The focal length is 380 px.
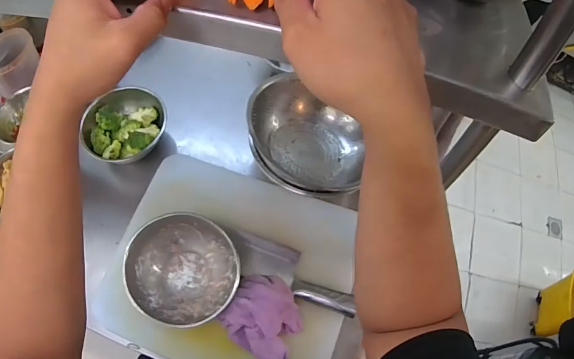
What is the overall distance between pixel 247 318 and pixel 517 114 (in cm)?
43.4

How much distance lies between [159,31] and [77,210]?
0.148 meters

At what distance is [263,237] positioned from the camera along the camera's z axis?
635 mm

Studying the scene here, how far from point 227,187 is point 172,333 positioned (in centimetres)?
26.3

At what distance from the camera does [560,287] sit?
129.9cm

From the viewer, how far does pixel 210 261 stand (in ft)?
1.989

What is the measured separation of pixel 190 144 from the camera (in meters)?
0.742

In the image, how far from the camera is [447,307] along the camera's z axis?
11.48 inches

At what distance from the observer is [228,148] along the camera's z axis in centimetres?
75.7

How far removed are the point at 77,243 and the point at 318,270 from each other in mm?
401

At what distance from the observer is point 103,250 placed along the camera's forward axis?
1.979 feet

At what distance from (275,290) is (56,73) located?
0.445 meters

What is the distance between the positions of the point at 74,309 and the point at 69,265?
0.042m

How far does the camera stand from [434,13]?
27.0 cm

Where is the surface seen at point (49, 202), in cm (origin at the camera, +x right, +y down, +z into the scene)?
(-15.8, 1.7, 22.1)

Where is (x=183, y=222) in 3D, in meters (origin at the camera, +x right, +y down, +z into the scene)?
(-0.158, 0.067, 0.572)

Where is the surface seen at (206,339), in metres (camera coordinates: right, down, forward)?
(-0.120, 0.247, 0.544)

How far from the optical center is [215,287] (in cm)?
58.1
